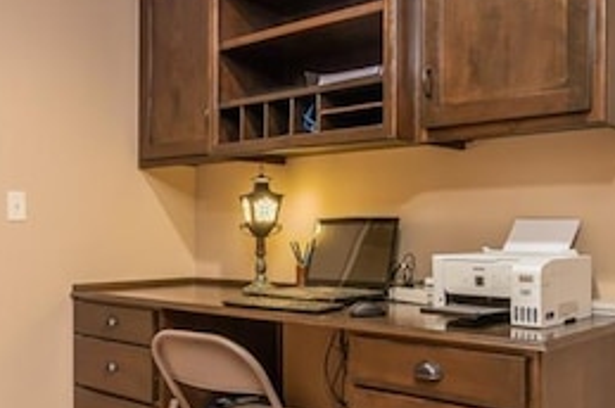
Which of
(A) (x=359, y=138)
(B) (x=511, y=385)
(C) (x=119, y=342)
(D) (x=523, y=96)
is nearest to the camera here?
(B) (x=511, y=385)

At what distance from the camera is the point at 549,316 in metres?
1.72

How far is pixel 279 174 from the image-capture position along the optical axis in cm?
314

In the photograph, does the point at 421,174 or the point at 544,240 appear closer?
the point at 544,240

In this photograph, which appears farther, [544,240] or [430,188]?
[430,188]

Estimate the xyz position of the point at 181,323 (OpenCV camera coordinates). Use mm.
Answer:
(-475, 466, 2766)

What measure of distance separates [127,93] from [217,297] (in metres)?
1.12

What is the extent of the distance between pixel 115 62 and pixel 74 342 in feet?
4.08

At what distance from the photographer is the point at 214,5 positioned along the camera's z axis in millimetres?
2776

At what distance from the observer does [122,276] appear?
3305 mm

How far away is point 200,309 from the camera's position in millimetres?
2482

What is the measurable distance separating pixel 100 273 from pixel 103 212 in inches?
10.7

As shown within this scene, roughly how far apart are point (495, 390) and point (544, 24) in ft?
3.17

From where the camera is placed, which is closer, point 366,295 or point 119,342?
point 366,295

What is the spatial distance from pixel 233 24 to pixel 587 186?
1.44 meters

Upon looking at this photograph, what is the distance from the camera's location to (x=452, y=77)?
210 cm

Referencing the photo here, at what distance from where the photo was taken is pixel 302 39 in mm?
2687

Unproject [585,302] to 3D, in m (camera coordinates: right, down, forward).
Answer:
(0.77, 0.27, 1.92)

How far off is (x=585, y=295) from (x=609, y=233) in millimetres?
272

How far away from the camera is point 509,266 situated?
1848mm

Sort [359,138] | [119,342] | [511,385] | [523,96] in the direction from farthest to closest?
[119,342], [359,138], [523,96], [511,385]

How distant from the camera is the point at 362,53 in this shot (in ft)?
9.23

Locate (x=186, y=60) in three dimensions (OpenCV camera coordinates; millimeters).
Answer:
(-499, -593, 3173)
